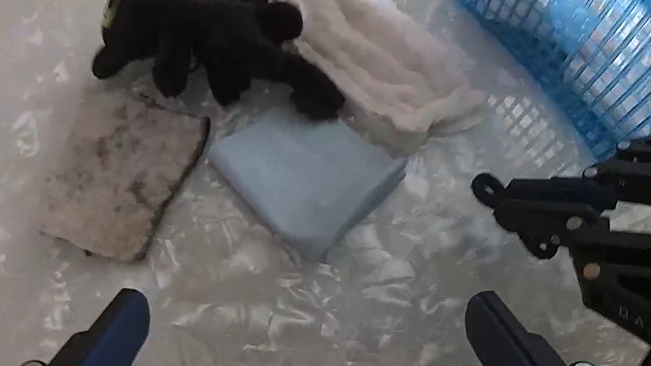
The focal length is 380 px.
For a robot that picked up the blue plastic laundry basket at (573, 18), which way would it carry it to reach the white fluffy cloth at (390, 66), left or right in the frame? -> Left
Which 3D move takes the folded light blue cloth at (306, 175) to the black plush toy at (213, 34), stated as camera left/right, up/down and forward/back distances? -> Left 0.049 m, up 0.074 m, back 0.007 m
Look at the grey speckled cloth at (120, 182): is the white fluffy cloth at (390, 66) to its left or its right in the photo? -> Right
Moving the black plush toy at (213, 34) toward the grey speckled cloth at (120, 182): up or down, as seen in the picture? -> Down
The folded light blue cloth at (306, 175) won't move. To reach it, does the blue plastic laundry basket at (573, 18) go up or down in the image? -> Down
